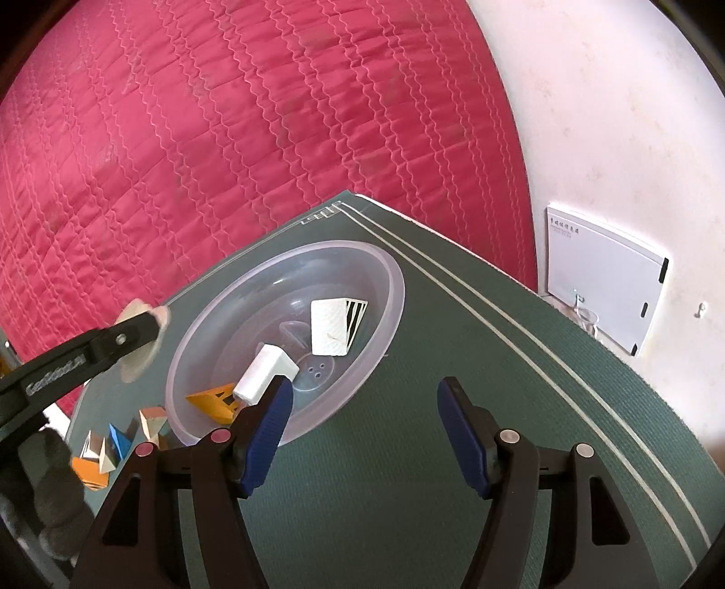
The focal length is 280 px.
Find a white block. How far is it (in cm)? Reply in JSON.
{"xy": [335, 317], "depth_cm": 20.7}
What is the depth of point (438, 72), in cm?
43.9
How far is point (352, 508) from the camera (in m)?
0.117
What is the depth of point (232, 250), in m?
0.513
